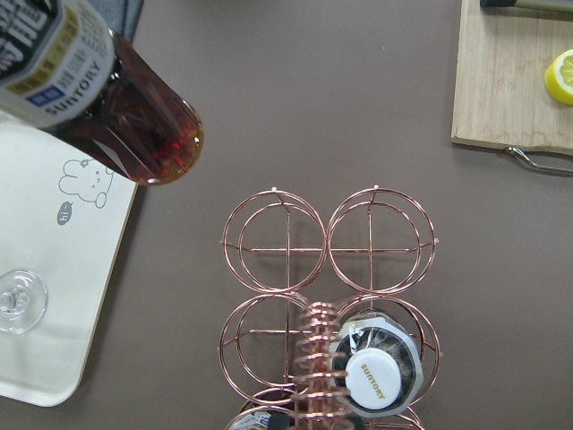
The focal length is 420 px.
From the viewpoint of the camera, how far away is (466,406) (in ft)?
1.393

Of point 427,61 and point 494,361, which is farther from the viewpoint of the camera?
point 427,61

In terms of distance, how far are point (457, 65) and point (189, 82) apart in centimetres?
32.2

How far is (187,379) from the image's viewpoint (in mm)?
444

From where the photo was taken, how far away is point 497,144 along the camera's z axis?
1.540ft

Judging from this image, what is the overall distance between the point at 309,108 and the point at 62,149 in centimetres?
30.1

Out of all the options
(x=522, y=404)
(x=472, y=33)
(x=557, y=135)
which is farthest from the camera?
(x=472, y=33)

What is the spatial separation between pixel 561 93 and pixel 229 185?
386mm

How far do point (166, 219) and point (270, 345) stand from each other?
0.607ft

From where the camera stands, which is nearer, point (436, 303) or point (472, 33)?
point (436, 303)

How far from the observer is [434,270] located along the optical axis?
453 mm

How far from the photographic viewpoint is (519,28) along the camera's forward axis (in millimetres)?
494

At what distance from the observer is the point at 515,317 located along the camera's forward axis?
440 mm

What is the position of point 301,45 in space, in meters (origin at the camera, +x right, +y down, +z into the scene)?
(0.018, -0.213, 0.515)

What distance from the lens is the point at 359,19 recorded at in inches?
20.39

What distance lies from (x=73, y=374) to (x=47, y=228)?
16.7 cm

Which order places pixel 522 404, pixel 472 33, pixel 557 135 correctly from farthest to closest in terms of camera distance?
pixel 472 33 > pixel 557 135 > pixel 522 404

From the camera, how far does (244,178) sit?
485 millimetres

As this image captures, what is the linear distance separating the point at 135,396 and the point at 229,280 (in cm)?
15.6

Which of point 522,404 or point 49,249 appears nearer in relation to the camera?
point 522,404

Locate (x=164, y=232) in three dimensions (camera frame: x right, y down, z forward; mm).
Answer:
(-140, 17, 477)

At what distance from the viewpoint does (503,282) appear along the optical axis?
447 mm

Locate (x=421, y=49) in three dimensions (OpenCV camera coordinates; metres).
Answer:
(0.163, -0.204, 0.505)
